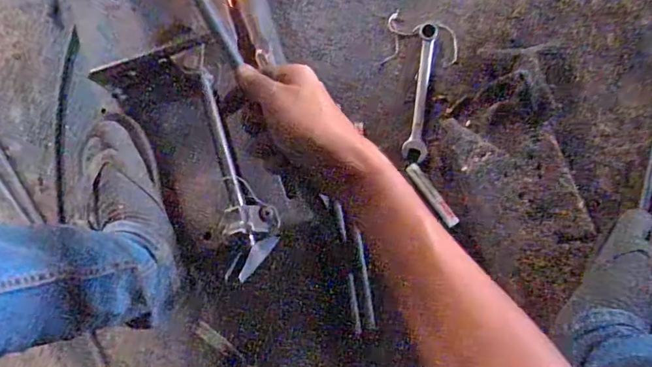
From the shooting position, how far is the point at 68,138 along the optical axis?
72.8 centimetres

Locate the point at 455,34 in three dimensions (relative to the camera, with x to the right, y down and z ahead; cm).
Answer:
(18.6, -21.5, 68.0)

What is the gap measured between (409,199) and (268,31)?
496 mm

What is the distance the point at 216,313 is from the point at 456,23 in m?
0.541

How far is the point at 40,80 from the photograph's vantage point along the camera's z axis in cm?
75.3

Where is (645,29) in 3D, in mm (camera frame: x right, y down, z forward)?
(449, -216, 664)

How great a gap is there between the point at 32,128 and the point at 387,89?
1.825 feet

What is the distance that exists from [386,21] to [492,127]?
0.220 m

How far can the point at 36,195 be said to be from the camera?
0.728 m

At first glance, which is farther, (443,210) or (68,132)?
(68,132)

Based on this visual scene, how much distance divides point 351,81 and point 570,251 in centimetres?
36.5

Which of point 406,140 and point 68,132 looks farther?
point 68,132

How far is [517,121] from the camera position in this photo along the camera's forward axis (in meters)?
0.612

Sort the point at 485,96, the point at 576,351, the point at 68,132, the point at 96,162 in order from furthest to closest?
the point at 68,132 → the point at 485,96 → the point at 96,162 → the point at 576,351

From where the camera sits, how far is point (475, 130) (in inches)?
24.61

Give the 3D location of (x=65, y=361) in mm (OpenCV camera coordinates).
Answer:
(-378, 258, 685)

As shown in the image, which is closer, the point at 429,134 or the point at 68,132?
the point at 429,134

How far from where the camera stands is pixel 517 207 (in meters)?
0.587

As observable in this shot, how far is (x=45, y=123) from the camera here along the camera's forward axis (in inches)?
29.17

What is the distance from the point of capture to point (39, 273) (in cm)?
38.1

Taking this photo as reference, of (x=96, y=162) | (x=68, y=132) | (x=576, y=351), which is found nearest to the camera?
(x=576, y=351)

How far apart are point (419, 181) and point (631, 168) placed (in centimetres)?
28.5

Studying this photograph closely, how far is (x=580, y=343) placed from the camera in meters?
0.455
